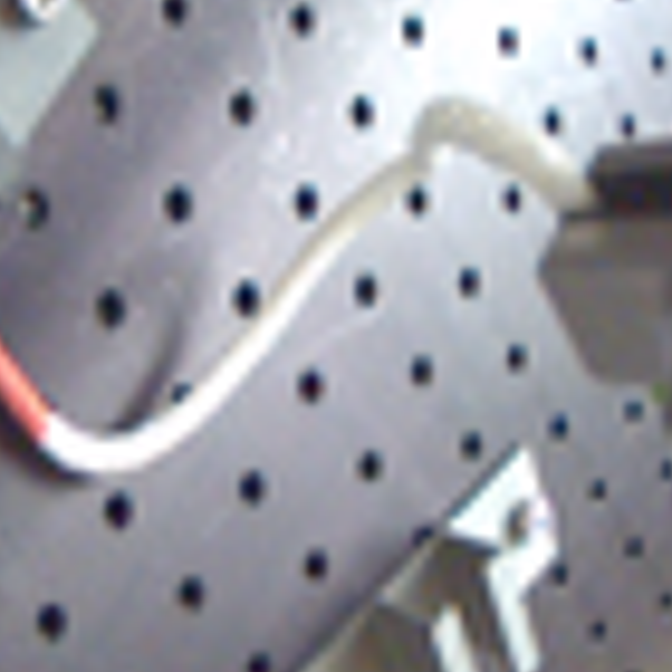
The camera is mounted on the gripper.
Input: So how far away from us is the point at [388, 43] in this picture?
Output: about 0.261 meters
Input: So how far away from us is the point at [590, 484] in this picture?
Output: about 0.310 meters
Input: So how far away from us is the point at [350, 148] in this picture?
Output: about 0.256 meters
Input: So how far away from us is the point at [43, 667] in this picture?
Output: about 0.218 meters
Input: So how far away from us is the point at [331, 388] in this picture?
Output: about 0.257 meters
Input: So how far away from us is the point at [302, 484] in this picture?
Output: about 0.253 meters
